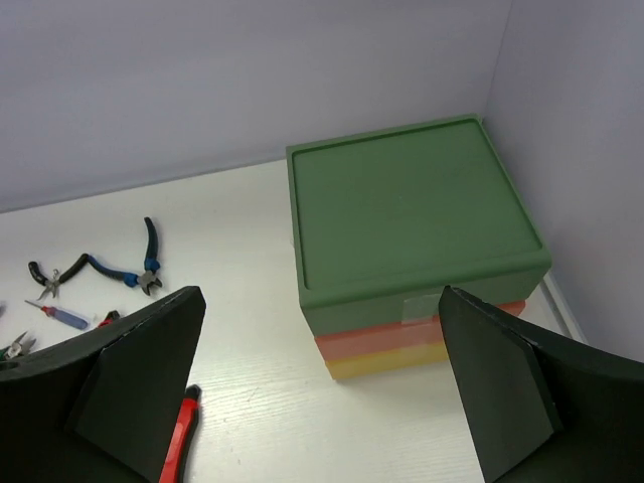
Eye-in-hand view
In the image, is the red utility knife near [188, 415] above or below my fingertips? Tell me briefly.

The red utility knife near [188, 415] appears below the fingertips in the image.

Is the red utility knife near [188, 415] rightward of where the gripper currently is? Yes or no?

No.

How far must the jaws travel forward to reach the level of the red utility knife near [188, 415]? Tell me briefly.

Approx. 0.07 metres.

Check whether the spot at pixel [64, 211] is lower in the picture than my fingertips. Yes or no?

No.

